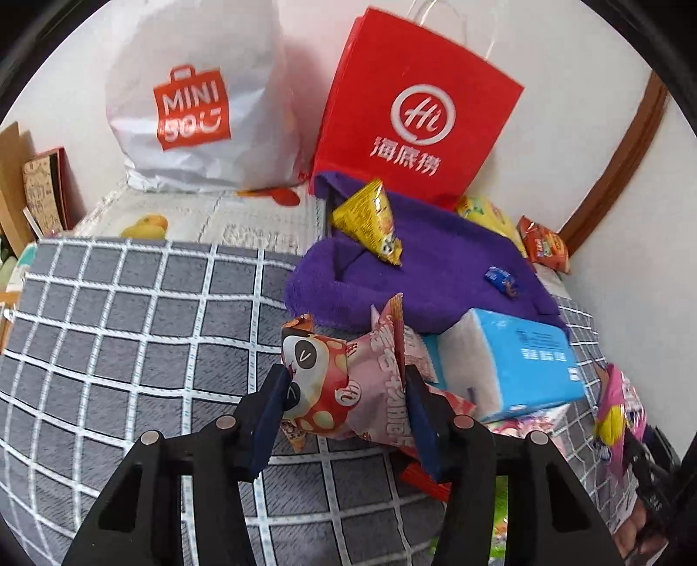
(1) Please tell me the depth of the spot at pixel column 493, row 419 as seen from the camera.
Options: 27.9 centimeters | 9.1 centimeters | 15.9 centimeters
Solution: 15.9 centimeters
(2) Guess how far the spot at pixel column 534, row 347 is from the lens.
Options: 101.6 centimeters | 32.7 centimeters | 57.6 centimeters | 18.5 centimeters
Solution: 18.5 centimeters
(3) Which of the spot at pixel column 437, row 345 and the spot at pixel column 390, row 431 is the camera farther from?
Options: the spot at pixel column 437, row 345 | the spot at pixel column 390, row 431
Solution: the spot at pixel column 437, row 345
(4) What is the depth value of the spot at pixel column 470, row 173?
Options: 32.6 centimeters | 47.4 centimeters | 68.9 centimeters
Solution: 32.6 centimeters
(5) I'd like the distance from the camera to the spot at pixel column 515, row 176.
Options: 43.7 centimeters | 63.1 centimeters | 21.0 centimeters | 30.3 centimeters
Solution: 43.7 centimeters
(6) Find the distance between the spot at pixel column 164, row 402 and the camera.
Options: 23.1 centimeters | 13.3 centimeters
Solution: 13.3 centimeters
